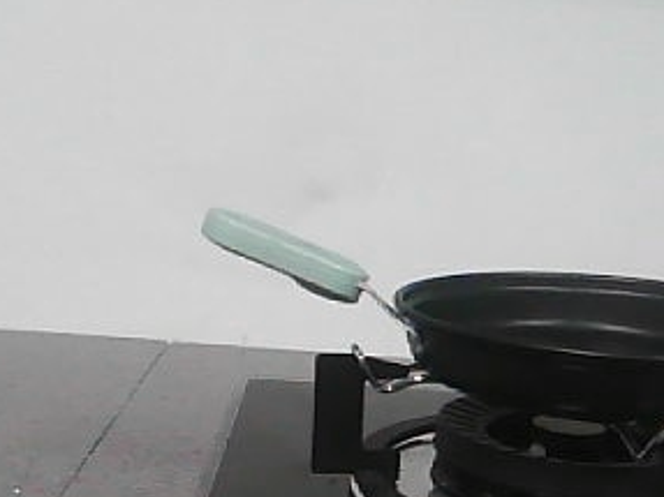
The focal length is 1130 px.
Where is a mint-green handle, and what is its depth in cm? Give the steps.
Position in the image: (318, 269)
Edge pixels: (206, 215), (362, 290)
Span in the image = sqrt((362 - 206)^2 + (290 - 215)^2) = 173 px
Actual span: about 5.9 cm
Depth = focal length * actual span / span in the image = 1130 * 5.9 / 173 = 38.5 cm
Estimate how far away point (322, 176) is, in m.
0.714
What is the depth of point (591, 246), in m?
0.726
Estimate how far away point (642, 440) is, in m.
0.421
